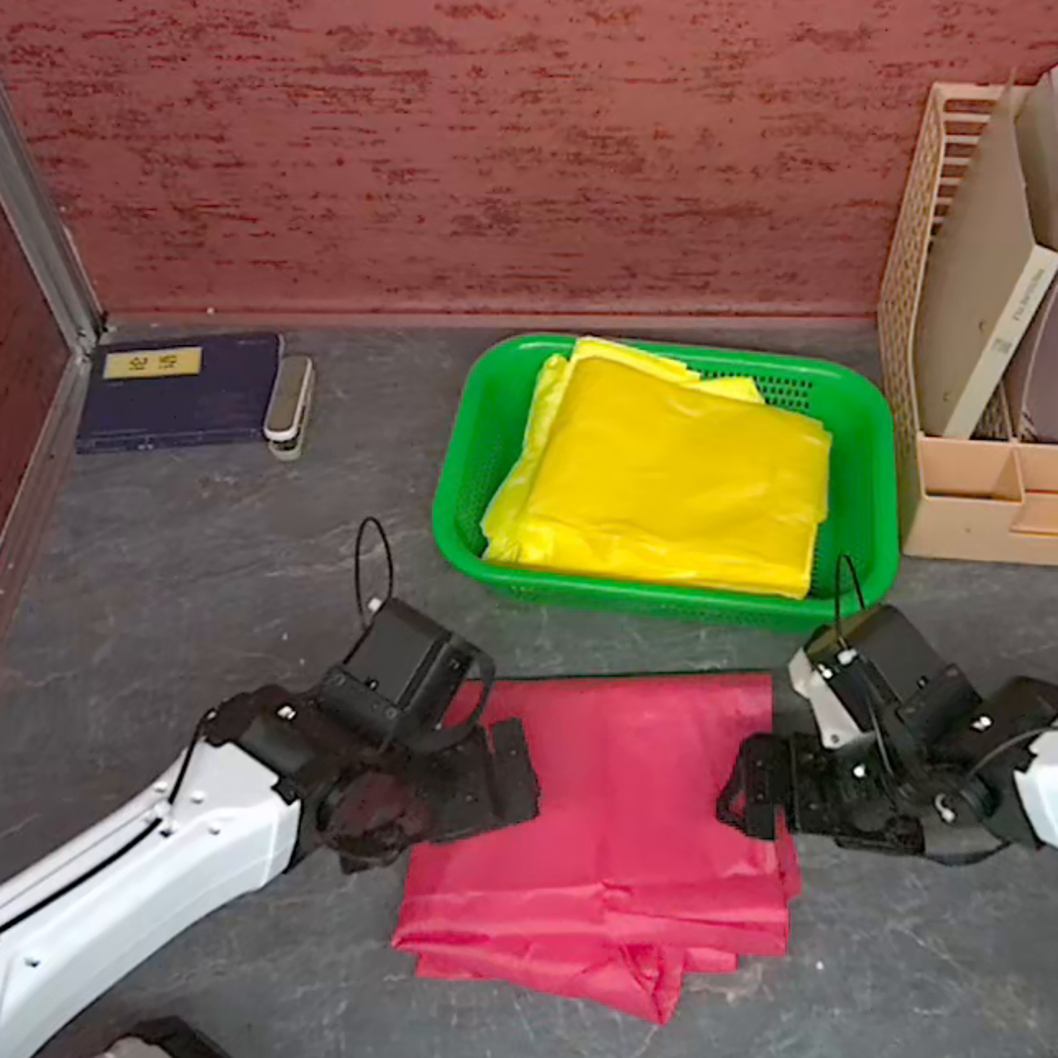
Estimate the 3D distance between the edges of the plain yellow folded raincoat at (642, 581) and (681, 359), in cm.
22.1
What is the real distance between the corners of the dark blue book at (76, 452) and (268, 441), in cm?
18.1
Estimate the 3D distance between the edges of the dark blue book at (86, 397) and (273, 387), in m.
0.185
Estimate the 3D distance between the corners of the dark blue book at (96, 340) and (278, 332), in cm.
17.9
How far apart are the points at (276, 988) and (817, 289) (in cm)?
81.0
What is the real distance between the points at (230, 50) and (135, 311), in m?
0.354
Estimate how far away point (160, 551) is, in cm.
105.4
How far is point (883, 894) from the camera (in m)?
0.871
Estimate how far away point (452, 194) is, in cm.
114.9
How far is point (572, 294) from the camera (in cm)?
125.0
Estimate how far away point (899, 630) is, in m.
0.705
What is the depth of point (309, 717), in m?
0.614
